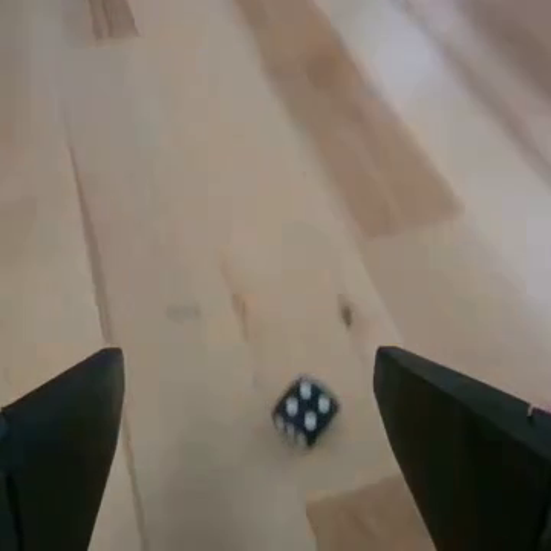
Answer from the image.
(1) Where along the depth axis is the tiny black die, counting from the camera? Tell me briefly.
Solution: Roughly 139 millimetres from the viewpoint.
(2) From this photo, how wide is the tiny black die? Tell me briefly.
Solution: I'd estimate 15 millimetres.
